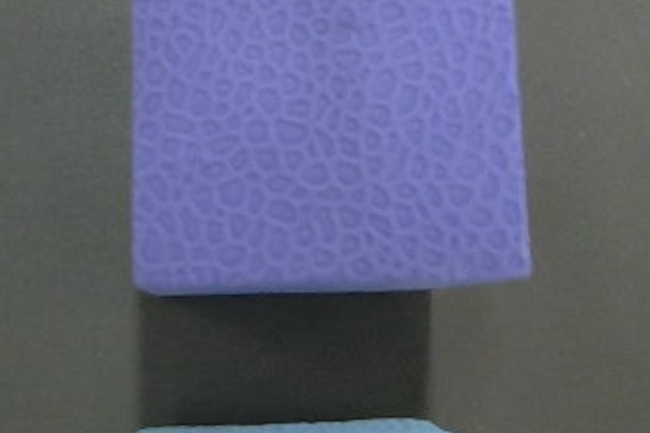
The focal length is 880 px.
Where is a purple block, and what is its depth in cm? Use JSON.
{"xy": [329, 107], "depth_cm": 13.8}
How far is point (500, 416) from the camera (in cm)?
19.3
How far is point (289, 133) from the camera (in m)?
0.137
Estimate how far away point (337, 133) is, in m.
0.138
